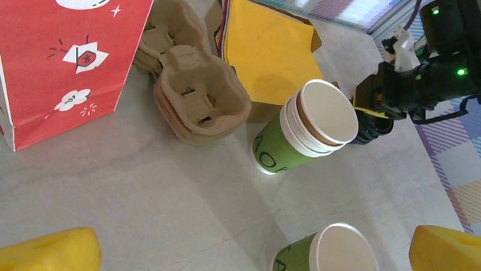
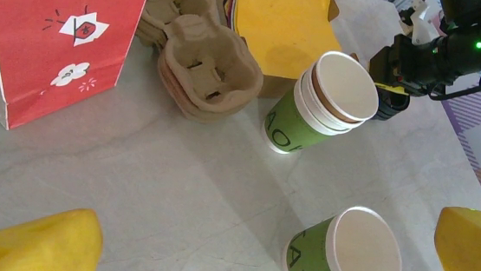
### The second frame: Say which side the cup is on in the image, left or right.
right

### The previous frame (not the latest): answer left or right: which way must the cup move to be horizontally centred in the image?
left

